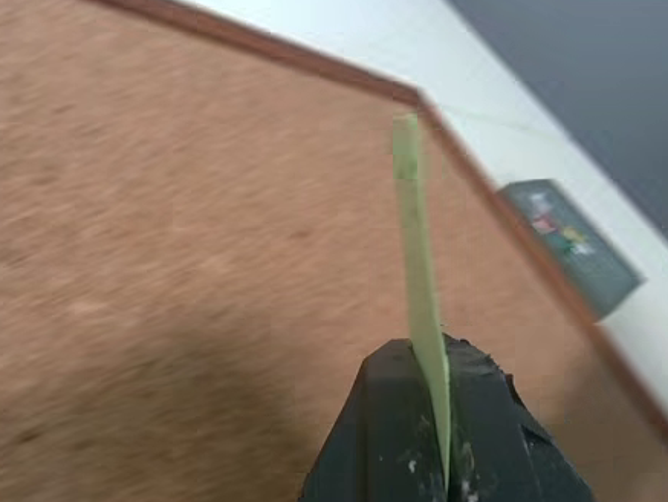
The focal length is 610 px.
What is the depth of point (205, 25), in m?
0.220
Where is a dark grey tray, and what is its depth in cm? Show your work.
Location: (577, 228)
Edge pixels: (522, 181), (623, 302)
Apparent span = √((623 - 522)² + (302 - 181)²) = 158 px
Physical span ≈ 9.4 cm
Depth = focal length × physical span / apparent span = 610 × 9.4 / 158 = 36.3 cm
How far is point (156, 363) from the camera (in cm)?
11.6
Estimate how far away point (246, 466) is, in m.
0.114
